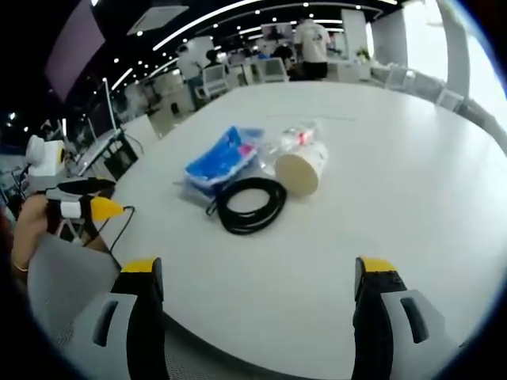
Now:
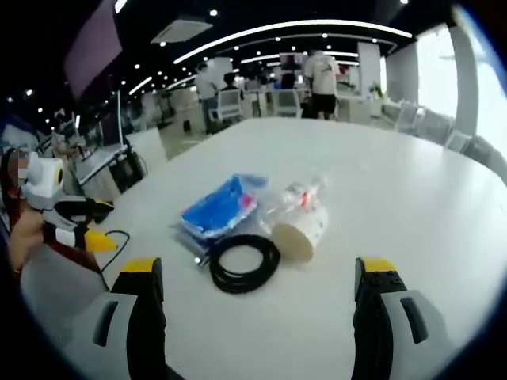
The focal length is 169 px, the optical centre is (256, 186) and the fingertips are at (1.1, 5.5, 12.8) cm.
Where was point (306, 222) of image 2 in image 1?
[307, 152]
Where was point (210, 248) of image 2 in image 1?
[216, 197]
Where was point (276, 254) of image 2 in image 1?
[282, 191]
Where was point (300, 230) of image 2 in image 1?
[302, 158]
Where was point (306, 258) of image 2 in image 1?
[311, 189]
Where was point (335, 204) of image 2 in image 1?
[332, 147]
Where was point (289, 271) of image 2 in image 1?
[297, 205]
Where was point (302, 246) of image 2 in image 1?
[306, 175]
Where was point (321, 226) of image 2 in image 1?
[322, 158]
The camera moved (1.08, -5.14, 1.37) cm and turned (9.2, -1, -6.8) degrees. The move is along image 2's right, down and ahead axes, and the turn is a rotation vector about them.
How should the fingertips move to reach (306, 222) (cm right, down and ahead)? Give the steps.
In image 1: (307, 152)
Lens distortion: too large to triangulate
Depth by eye ≈ 21.5 cm
Right of the camera ≈ 6.6 cm
Down from the camera ≈ 4.8 cm
From the fingertips = (right, down, depth) - fingertips = (6.6, 4.8, 21.5) - (1.1, 5.5, 12.8) = (5.5, -0.7, 8.7) cm
Would the fingertips close on that exact spot? no
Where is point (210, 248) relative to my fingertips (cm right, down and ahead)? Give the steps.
In image 1: (216, 197)
Lens distortion: too large to triangulate
Depth by eye ≈ 25.8 cm
Right of the camera ≈ -7.7 cm
Down from the camera ≈ 10.3 cm
From the fingertips = (right, down, depth) - fingertips = (-7.7, 10.3, 25.8) - (1.1, 5.5, 12.8) = (-8.8, 4.8, 13.0) cm
Would the fingertips close on that exact spot? no
